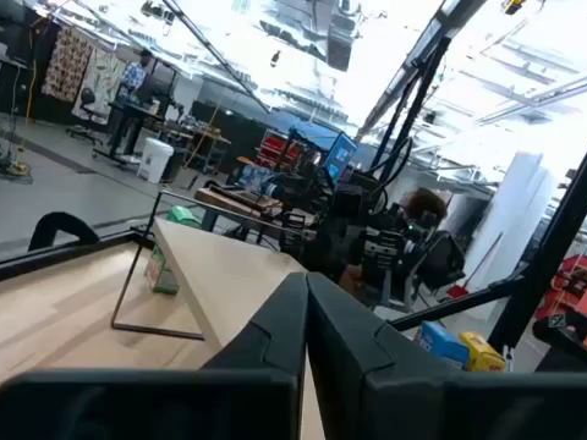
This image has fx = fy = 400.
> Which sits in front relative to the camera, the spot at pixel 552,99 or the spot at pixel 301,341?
the spot at pixel 301,341
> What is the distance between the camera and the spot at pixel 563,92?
~4.47 m
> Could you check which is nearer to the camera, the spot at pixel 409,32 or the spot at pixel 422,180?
the spot at pixel 409,32
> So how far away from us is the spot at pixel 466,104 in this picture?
~5.19 m
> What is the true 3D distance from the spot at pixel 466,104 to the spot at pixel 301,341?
~5.78 m
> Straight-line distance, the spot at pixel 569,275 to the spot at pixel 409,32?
~3.40 m
